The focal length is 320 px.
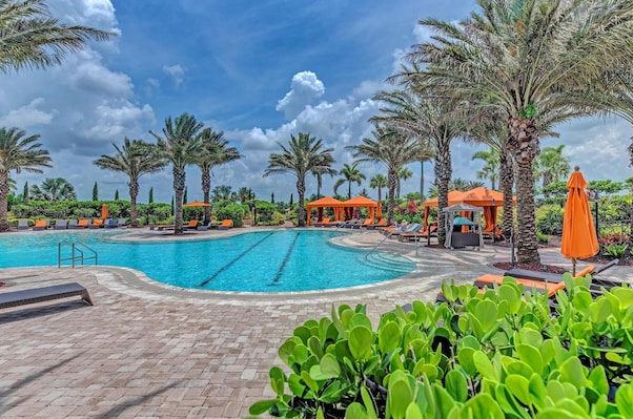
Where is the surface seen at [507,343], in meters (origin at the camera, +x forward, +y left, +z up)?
(1.50, -0.89, -0.63)

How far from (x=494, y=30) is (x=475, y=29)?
637mm

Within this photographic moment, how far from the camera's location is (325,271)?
38.2 feet

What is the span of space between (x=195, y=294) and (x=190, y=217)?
28.4 m

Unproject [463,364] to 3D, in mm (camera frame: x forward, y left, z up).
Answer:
(1273, -580, -616)

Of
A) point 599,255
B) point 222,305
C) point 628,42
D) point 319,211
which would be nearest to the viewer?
point 222,305

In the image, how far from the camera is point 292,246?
731 inches

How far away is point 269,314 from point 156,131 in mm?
22733

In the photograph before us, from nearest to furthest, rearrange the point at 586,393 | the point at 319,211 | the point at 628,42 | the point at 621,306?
the point at 586,393
the point at 621,306
the point at 628,42
the point at 319,211

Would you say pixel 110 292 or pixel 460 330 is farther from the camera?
pixel 110 292

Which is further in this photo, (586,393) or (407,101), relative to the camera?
(407,101)

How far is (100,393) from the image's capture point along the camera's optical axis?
3466 millimetres

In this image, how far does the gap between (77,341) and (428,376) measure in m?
5.49

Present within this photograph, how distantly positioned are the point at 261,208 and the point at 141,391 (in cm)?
3155

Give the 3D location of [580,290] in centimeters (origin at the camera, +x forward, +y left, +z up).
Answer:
(202, -167, -51)

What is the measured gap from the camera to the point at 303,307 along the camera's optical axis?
644cm

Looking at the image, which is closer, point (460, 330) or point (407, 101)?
point (460, 330)

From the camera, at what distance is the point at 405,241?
1854cm

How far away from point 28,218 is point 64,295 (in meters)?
35.8

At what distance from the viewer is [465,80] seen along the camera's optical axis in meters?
10.4

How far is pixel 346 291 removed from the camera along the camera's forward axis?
7.61 m

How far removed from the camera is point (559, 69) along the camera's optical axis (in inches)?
365

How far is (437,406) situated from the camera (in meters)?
0.88
